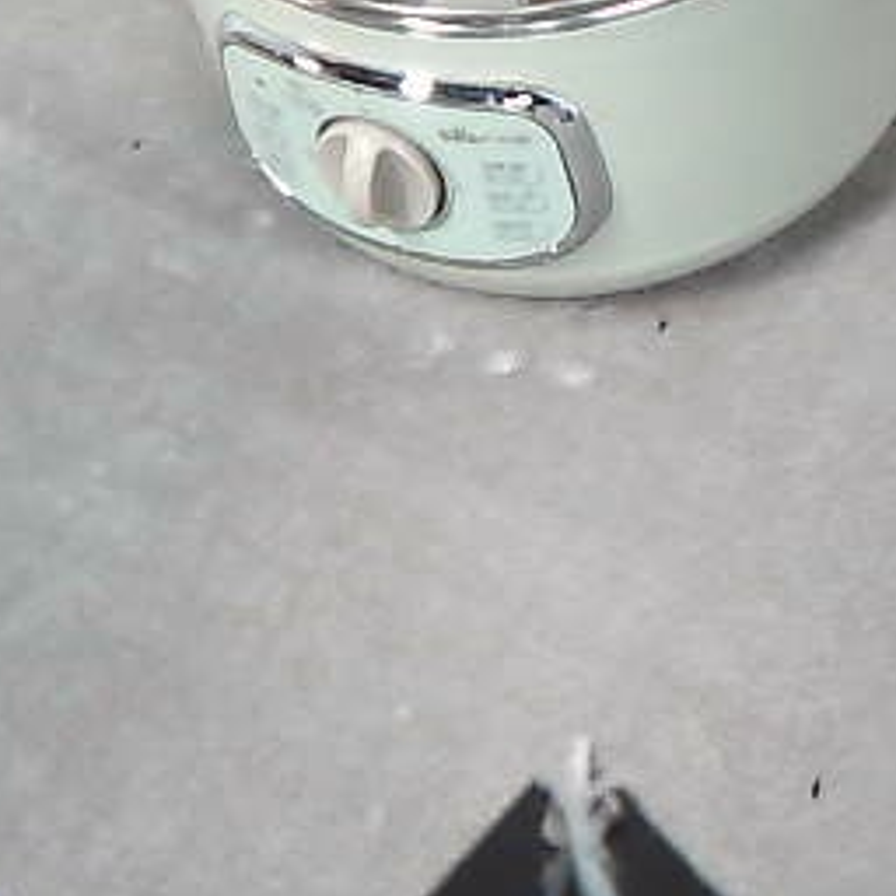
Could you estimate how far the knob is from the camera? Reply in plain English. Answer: 17.5 in from the camera.
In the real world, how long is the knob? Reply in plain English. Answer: Estimated 1.6 in.
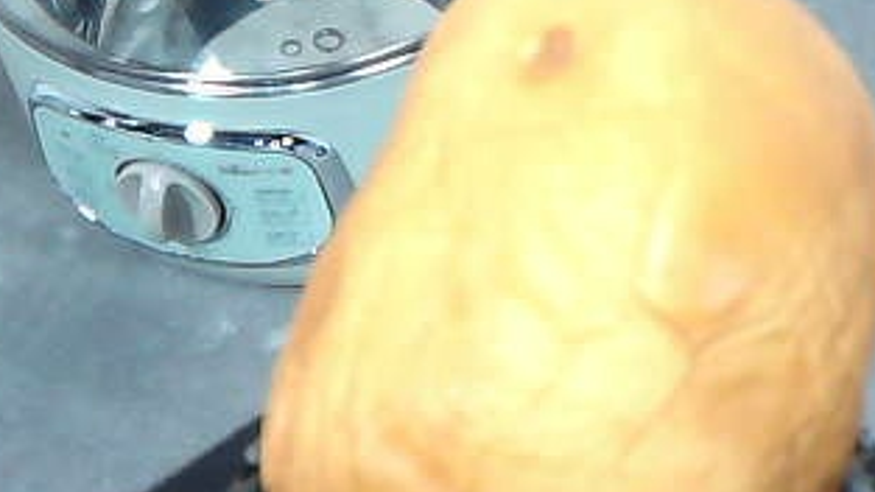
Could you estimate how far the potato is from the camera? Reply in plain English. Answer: 3.7 in from the camera.
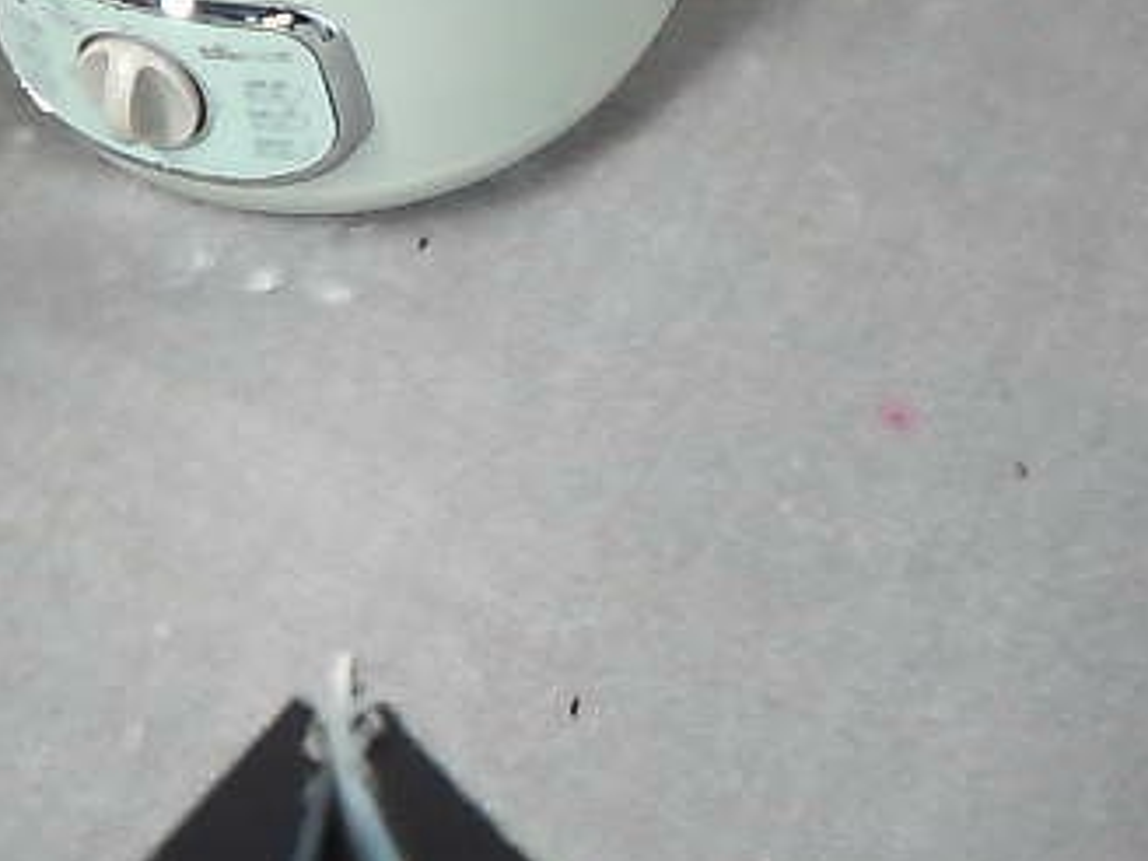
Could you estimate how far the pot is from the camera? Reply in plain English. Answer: 17.0 in from the camera.
